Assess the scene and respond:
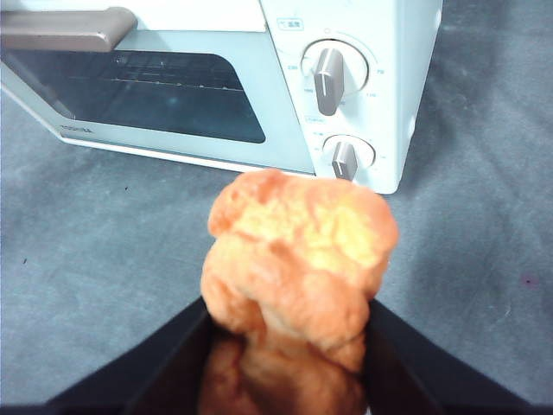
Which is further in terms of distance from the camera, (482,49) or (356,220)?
(482,49)

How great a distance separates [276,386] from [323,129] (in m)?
0.196

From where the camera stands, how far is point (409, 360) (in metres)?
0.079

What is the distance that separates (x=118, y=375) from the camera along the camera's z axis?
0.245ft

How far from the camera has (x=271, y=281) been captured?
8.7 cm

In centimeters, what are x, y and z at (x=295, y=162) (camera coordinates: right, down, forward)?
(0.9, -3.6, 31.5)

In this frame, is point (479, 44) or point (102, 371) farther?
point (479, 44)

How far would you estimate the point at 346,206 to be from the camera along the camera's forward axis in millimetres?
95

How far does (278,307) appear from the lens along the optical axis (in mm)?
86

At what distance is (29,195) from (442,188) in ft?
1.430

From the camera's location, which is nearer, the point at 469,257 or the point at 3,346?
the point at 469,257

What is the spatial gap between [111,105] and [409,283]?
14.05 inches

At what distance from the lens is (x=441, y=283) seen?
0.291 meters

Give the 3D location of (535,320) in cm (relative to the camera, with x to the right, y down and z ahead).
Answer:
(17.0, 7.7, 26.4)

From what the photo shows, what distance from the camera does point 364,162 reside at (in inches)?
10.80

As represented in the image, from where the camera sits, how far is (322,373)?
87 millimetres

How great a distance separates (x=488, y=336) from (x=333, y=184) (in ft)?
0.745

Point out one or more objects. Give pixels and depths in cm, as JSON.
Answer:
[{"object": "bread", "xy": [298, 251], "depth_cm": 9.3}, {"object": "oven", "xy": [346, 96], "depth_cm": 22.3}]
